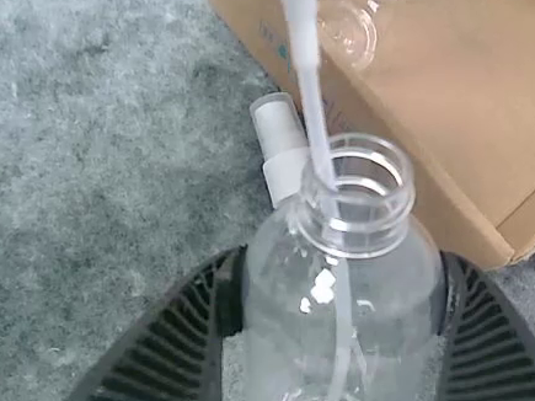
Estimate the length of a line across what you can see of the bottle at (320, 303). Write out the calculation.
True size ~ 4.4 cm
Edge pixels: (244, 303), (444, 303)
Size in the image = 444 - 244 = 200 px
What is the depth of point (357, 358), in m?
0.122
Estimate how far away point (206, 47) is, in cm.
24.0
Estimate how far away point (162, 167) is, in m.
0.219
